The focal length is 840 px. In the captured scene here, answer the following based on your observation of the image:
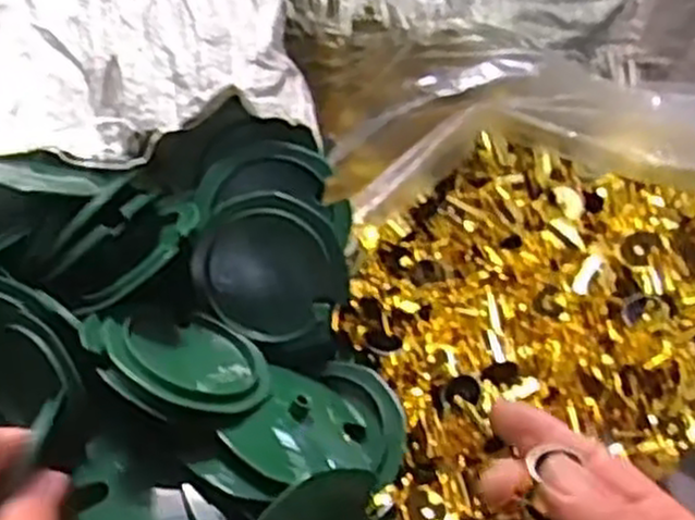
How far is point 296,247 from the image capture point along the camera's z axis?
15.80 inches

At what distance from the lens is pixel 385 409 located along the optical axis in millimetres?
392

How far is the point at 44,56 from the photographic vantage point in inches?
17.66

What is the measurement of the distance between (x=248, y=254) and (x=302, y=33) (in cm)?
14.4

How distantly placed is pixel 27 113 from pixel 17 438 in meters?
0.192

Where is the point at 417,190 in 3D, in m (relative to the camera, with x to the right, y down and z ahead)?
(0.037, -0.038, 0.485)

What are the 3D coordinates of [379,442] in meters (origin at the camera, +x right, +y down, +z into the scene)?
(0.014, 0.084, 0.385)

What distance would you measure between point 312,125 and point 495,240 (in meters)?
0.120

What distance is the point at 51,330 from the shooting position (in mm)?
352

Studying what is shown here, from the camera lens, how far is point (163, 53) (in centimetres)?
44.2

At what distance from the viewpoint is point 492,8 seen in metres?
0.515

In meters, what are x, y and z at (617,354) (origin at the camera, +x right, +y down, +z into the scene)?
(0.140, 0.051, 0.463)

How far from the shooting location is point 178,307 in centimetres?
39.9

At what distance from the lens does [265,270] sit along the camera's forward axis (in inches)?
15.91

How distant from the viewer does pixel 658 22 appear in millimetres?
536

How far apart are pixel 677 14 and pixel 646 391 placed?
0.748ft
